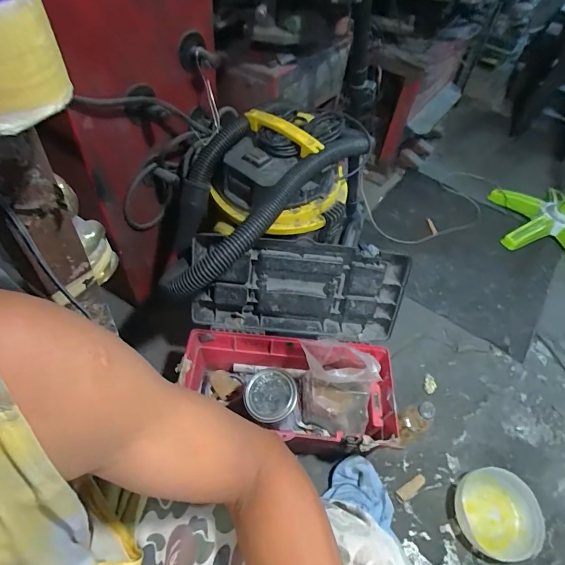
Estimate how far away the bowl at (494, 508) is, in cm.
75.2
